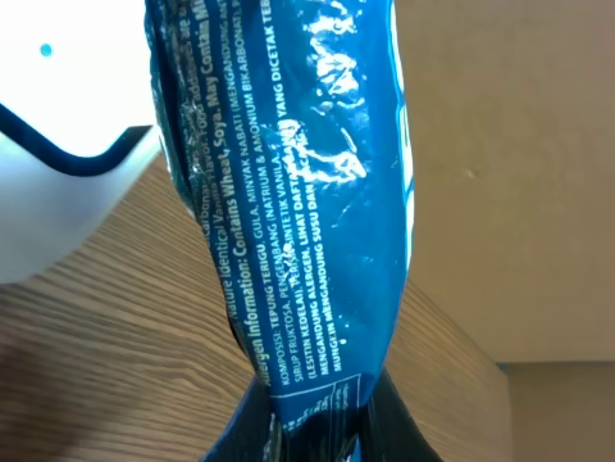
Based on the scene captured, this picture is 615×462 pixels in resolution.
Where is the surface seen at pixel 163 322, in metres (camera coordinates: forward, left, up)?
(0.209, 0.072, -0.046)

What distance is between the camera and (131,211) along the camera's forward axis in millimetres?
209

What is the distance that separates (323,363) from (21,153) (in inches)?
4.23

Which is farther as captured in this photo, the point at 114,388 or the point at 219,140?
the point at 114,388

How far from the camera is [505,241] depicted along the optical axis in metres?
0.389

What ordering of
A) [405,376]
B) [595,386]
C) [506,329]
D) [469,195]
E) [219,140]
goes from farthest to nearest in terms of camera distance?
1. [595,386]
2. [506,329]
3. [405,376]
4. [469,195]
5. [219,140]

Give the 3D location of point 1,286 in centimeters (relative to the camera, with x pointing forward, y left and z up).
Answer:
(16.1, 11.6, -2.1)

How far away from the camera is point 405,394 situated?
380 millimetres

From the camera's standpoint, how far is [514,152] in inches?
11.55

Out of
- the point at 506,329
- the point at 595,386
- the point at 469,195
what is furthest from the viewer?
the point at 595,386

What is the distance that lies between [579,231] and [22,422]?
1.347 ft

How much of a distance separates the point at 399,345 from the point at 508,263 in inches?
5.67

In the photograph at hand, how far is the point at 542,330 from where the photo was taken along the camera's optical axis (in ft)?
1.770

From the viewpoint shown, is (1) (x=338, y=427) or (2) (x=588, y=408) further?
(2) (x=588, y=408)

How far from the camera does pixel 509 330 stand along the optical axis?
550 millimetres

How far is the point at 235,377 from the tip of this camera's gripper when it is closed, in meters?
0.155

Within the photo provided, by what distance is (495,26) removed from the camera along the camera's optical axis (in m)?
0.219

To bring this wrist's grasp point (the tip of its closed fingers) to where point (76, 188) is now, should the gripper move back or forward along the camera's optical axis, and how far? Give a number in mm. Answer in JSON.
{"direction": "forward", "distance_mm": 33}

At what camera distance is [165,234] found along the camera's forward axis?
222 mm

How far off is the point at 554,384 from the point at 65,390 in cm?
69.7

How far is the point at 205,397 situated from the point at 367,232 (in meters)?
0.190

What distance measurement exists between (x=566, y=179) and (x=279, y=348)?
324 millimetres

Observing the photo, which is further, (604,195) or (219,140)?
(604,195)

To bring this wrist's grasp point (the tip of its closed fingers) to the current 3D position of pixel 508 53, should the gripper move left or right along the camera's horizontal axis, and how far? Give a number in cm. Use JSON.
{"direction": "right", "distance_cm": 11.1}

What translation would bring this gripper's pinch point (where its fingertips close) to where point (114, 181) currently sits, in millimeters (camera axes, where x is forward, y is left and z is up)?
(41, 65, 50)

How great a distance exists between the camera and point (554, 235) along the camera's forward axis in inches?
14.62

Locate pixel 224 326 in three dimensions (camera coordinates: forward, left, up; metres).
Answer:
(0.238, 0.047, -0.054)
